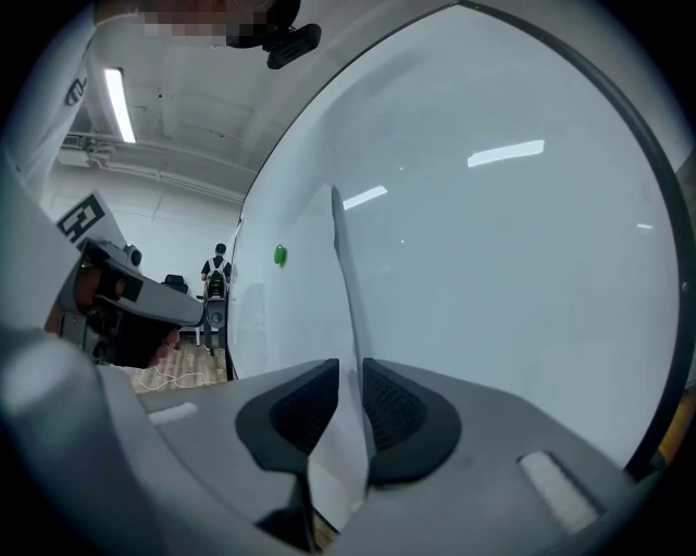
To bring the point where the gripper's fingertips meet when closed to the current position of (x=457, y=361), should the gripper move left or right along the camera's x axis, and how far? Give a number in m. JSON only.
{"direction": "right", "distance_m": 0.061}

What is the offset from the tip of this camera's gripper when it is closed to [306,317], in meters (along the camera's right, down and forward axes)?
(-0.038, -0.009, 0.062)

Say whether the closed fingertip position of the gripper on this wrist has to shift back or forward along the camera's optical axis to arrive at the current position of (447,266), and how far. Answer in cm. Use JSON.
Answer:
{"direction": "back", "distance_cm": 2.8}

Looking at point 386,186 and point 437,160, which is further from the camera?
point 386,186

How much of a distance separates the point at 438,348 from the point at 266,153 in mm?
3793

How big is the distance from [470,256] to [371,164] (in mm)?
111

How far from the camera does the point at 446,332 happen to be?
7.4 cm

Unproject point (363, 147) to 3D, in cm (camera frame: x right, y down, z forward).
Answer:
(1.5, -12.5, 13.5)

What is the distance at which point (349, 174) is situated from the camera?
145mm

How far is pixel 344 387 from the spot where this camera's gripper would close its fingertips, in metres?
0.039

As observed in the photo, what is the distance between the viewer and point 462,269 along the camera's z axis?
0.238ft

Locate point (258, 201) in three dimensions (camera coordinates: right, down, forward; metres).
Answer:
(-0.295, -0.245, 0.472)

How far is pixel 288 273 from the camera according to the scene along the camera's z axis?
213 mm

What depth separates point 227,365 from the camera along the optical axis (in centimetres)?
77.5

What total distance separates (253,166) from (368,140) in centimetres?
400.0

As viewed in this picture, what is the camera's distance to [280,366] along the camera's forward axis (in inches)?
8.23

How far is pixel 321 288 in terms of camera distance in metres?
0.155

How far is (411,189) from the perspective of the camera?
0.318 ft

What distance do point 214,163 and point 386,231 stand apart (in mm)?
3934

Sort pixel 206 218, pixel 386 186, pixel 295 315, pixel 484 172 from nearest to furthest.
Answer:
pixel 484 172, pixel 386 186, pixel 295 315, pixel 206 218

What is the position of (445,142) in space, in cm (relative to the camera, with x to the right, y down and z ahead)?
(6.3, -8.7, 8.0)

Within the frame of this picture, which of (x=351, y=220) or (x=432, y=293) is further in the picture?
(x=351, y=220)

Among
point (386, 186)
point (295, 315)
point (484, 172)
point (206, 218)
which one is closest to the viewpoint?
point (484, 172)

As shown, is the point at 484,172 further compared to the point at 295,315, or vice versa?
the point at 295,315

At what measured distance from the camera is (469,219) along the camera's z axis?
0.234 feet

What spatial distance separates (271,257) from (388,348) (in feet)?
0.841

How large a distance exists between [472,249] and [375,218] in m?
0.069
